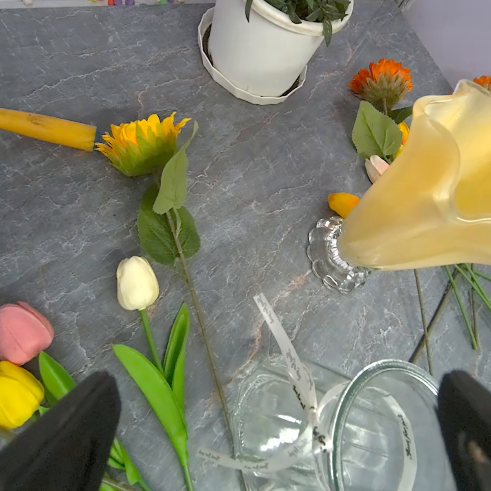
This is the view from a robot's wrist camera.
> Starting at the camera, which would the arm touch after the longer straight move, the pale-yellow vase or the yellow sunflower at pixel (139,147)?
the yellow sunflower
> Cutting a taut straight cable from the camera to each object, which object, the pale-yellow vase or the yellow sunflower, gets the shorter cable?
the pale-yellow vase
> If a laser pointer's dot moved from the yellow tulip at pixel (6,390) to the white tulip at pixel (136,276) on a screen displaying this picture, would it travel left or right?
right
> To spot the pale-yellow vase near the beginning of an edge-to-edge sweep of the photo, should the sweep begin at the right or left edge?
right
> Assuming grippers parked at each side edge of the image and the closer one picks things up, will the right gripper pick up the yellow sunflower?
no
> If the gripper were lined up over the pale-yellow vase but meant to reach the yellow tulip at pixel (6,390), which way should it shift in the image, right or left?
left
